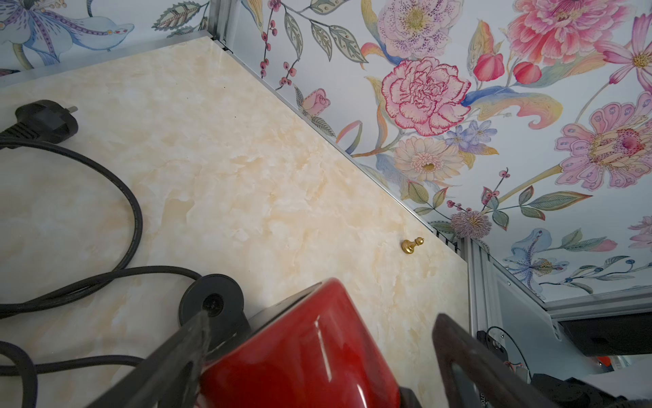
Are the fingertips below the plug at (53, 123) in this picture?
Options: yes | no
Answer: yes
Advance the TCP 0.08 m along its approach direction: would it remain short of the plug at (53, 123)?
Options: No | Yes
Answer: Yes
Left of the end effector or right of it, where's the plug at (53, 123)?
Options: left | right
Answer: left
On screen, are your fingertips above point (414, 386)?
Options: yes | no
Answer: yes
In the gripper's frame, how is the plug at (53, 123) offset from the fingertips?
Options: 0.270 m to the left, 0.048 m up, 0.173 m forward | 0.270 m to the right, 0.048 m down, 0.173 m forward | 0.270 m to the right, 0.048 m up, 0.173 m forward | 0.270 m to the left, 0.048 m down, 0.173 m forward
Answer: 0.270 m to the left, 0.048 m up, 0.173 m forward
